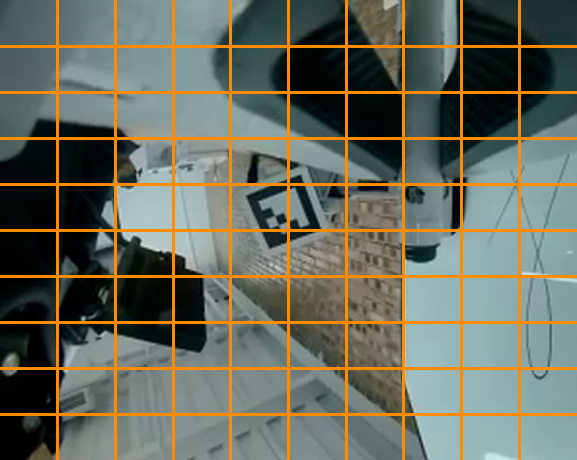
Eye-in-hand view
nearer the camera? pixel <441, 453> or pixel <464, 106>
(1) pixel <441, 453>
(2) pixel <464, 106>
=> 2
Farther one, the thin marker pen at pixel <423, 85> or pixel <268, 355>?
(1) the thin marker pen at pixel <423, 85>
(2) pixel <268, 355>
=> 2
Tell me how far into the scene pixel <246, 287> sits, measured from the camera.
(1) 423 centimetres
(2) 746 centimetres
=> 1
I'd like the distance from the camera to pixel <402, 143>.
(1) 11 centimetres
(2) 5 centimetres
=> 1
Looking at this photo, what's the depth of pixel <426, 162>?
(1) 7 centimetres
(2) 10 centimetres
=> 2
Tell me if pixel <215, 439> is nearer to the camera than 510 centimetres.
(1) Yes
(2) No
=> 1
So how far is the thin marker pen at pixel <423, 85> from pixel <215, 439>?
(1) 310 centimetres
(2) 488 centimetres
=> 1
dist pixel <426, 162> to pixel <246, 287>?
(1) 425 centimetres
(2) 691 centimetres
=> 1
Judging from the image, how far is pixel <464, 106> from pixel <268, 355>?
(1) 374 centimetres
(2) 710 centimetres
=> 1
